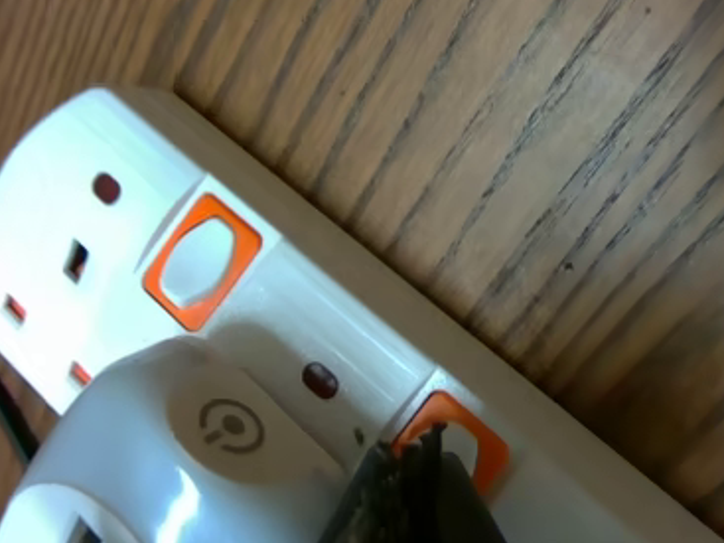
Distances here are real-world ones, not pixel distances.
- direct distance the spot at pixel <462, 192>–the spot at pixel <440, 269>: 0.015 m
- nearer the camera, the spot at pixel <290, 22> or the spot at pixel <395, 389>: the spot at pixel <395, 389>
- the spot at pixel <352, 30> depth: 0.119 m
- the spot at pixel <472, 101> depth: 0.111 m
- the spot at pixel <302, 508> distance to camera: 0.086 m
